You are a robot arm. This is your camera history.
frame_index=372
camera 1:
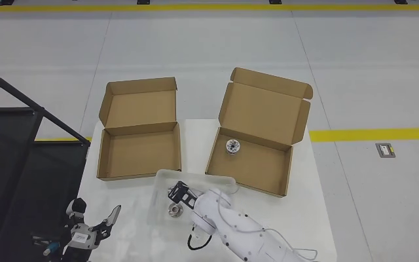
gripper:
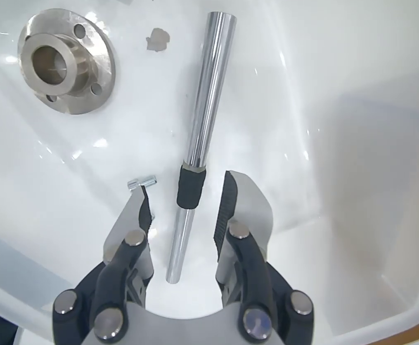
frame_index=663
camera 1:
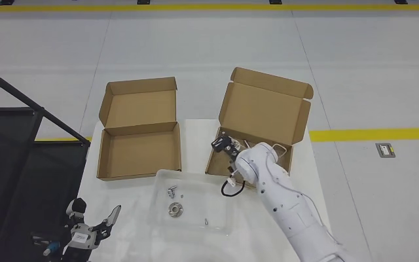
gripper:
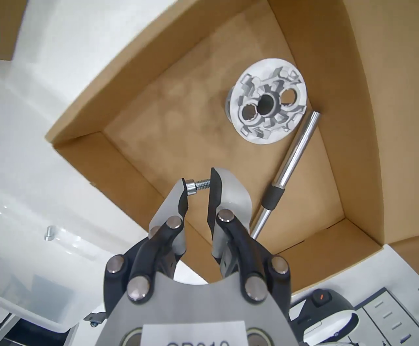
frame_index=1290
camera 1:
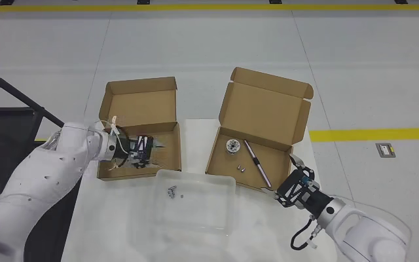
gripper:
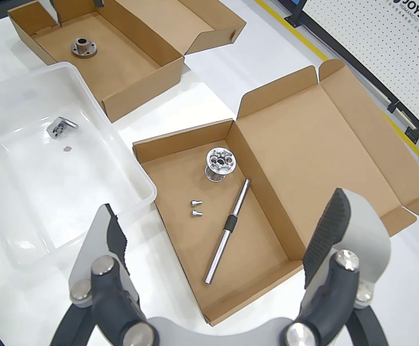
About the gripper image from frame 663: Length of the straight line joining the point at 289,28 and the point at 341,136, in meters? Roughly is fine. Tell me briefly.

Around 0.11 m, point to point.

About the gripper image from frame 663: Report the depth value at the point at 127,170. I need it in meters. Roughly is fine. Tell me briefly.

Estimated at 0.17 m.

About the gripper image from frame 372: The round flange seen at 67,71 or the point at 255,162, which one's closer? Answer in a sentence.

The round flange seen at 67,71 is closest.

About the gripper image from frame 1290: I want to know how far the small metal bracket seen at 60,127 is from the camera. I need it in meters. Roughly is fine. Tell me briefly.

Estimated at 0.43 m.

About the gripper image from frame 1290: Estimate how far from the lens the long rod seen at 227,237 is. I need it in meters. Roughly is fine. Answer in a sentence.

The depth is 0.40 m.

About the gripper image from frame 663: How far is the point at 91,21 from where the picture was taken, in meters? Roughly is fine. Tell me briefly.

Around 0.13 m.

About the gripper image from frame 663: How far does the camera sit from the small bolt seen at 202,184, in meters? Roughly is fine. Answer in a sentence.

The camera is 0.12 m from the small bolt seen at 202,184.

